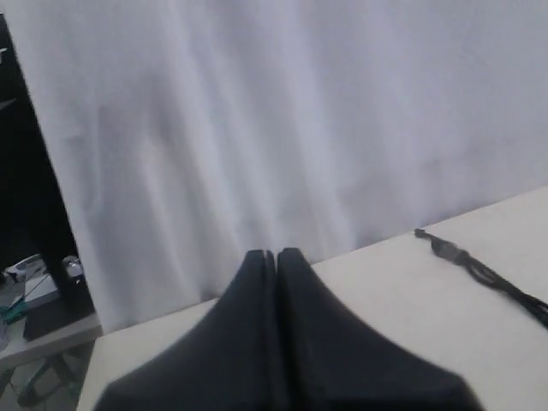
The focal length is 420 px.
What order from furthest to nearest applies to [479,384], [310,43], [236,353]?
[310,43], [479,384], [236,353]

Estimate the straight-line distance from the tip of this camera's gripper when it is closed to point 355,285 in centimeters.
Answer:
56.5

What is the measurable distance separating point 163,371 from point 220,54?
60.9 centimetres

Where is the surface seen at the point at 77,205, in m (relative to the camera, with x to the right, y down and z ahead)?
(-0.290, 0.029, 0.631)

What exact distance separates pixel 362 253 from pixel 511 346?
292 millimetres

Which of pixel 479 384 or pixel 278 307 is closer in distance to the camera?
pixel 278 307

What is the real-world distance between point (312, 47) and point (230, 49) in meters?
0.126

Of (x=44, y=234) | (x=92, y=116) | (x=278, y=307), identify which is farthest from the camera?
(x=44, y=234)

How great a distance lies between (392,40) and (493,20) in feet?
0.604

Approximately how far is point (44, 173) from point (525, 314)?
728 mm

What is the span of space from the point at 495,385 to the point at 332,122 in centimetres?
42.4

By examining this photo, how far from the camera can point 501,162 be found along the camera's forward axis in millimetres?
799

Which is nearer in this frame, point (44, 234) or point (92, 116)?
point (92, 116)

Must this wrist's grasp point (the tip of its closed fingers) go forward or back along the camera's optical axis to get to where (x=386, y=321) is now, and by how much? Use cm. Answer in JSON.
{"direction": "forward", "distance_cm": 44.2}

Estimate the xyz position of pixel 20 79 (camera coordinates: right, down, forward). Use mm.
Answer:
(-370, -158, 627)

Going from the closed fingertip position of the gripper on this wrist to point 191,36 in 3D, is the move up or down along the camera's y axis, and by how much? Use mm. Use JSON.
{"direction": "up", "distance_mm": 246}

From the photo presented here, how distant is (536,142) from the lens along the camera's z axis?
31.62 inches

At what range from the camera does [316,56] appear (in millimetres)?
657

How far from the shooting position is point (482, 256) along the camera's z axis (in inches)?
25.48

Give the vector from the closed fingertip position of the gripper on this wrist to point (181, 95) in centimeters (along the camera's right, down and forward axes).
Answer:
(-13.5, -16.5, 49.6)

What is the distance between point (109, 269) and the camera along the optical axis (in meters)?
0.670

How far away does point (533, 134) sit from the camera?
796 mm

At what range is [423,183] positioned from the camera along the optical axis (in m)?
0.775

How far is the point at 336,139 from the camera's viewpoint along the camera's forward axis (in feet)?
2.316

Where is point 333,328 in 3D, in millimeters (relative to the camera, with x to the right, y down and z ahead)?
(11, 25, 75)

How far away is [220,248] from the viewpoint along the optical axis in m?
0.698

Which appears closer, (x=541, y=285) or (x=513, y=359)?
(x=513, y=359)
